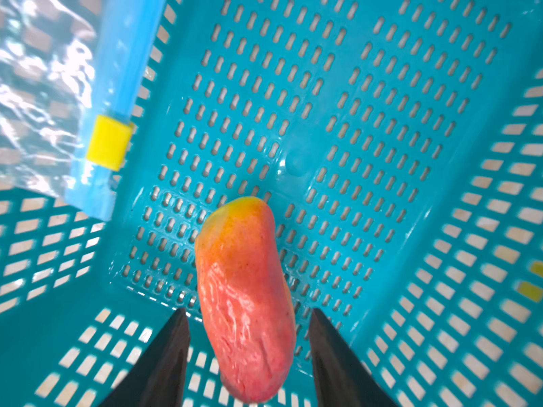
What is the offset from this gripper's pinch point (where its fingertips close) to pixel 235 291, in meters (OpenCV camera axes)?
(-0.011, -0.005, 0.021)

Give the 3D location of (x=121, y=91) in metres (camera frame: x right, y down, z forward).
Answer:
(-0.044, -0.030, 0.061)

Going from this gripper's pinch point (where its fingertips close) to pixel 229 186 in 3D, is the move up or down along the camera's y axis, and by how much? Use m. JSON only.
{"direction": "up", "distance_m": 0.058}

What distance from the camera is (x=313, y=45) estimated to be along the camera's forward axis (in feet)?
0.46

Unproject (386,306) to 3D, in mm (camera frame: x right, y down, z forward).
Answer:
(80, 68, 171)

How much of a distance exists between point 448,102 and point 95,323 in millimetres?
269

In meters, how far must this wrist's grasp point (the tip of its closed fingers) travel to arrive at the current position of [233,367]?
0.04

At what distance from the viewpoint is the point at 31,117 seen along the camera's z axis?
62 mm

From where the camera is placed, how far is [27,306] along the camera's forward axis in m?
0.12

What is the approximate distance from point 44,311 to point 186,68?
0.16 metres

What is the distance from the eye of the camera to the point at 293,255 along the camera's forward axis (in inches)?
6.57

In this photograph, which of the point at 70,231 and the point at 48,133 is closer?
the point at 48,133

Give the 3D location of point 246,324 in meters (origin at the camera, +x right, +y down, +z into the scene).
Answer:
(-0.013, 0.058, 0.119)

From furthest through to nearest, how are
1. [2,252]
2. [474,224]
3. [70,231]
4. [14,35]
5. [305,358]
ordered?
[305,358]
[474,224]
[70,231]
[2,252]
[14,35]

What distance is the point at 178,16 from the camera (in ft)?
0.41

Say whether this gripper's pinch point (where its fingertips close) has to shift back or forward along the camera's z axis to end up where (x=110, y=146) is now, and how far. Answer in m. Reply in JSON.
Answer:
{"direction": "back", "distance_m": 0.032}

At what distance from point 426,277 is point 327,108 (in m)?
0.12

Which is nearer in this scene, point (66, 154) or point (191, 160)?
point (66, 154)

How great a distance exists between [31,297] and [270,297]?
134 millimetres

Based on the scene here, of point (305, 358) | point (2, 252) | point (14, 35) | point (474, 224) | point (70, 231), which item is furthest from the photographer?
point (305, 358)

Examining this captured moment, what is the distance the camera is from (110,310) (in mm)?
157

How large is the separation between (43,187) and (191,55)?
108 millimetres

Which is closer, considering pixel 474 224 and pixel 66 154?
pixel 66 154

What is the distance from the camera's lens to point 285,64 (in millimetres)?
141

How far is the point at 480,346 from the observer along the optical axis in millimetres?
127

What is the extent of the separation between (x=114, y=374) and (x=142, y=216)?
0.297ft

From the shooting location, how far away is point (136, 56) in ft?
0.20
